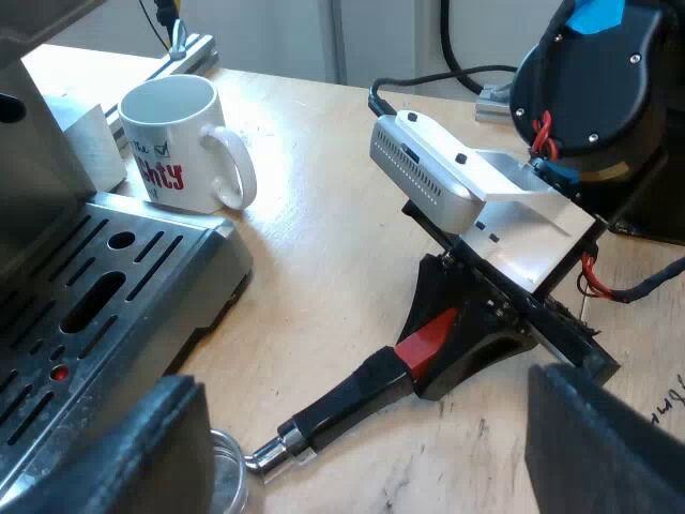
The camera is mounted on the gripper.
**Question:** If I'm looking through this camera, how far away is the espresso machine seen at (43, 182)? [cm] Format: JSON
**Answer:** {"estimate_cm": 46.5}

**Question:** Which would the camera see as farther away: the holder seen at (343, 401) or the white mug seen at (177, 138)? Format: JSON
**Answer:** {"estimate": "white mug"}

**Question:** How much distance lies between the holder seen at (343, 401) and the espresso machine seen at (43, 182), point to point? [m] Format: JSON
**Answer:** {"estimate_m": 0.271}

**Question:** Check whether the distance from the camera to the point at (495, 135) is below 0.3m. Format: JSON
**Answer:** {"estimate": false}

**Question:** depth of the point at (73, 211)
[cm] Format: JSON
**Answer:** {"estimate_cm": 49.1}

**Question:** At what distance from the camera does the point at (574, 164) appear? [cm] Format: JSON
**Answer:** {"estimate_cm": 30.3}

